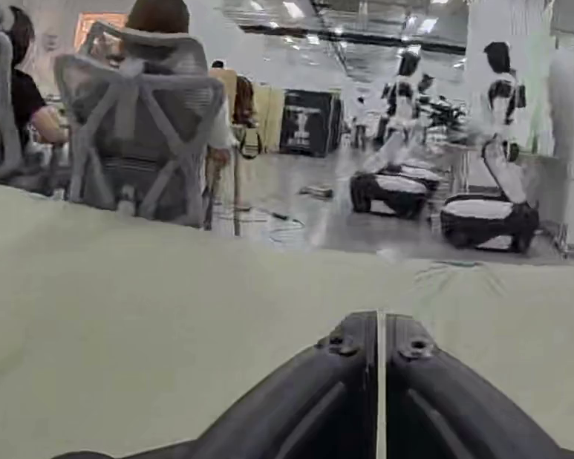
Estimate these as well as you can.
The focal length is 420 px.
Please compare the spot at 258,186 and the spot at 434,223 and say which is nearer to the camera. I'd say the spot at 434,223.
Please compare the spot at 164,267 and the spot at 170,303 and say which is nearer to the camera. I'd say the spot at 170,303.
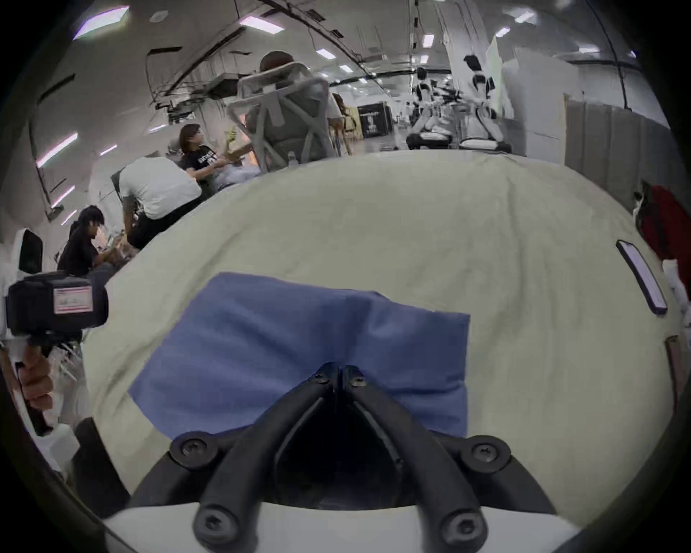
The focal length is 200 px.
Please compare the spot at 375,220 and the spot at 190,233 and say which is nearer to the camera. I'd say the spot at 375,220.
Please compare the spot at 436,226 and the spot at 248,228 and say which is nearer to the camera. I'd say the spot at 436,226.
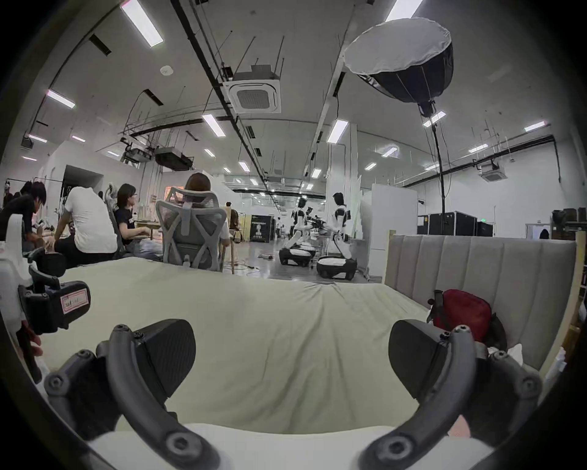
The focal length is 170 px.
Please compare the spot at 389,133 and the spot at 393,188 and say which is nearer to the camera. I'd say the spot at 393,188.
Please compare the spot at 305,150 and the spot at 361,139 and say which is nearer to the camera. I'd say the spot at 361,139.
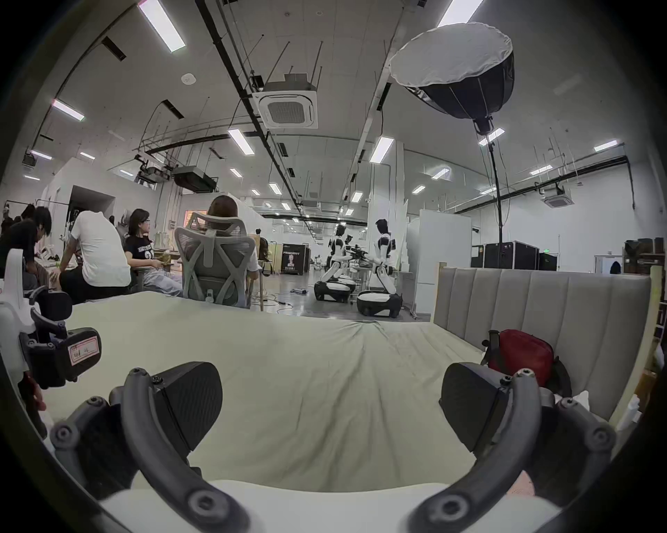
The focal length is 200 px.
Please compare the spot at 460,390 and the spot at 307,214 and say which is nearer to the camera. I'd say the spot at 460,390.
